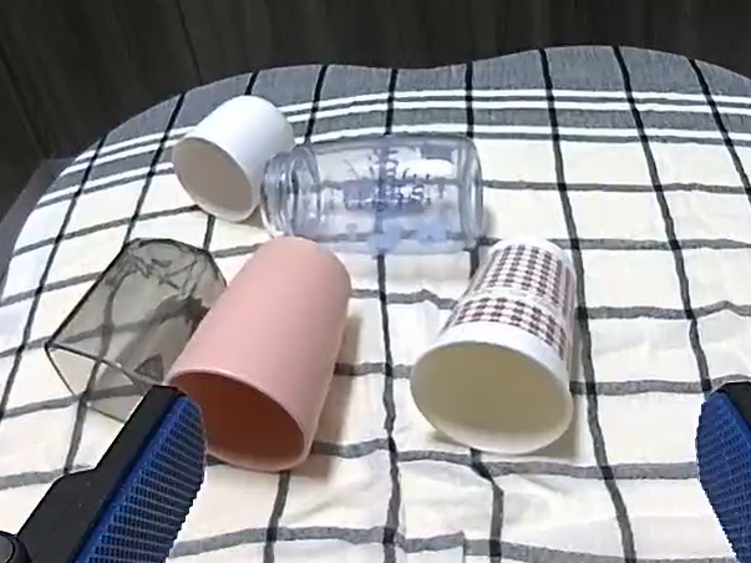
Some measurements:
A grasp on the pink cup at (254,368) requires a jaw opening of about 66 mm.
The direct distance between the pink cup at (254,368) and the houndstooth paper cup at (490,384) works out to 102 mm.
Along the camera's viewing axis, the houndstooth paper cup at (490,384) is 324 mm out.
